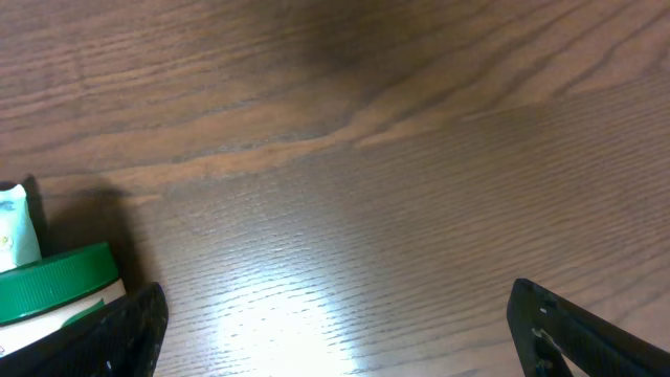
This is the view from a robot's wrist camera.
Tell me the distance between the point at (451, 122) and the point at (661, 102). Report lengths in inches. 5.9 in
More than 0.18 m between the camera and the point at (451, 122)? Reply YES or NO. YES
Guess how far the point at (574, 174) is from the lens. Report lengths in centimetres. 24.1 cm
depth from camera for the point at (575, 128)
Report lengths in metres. 0.238 m
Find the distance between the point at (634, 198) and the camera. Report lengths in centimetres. 24.3 cm
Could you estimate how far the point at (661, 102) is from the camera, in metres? 0.238 m
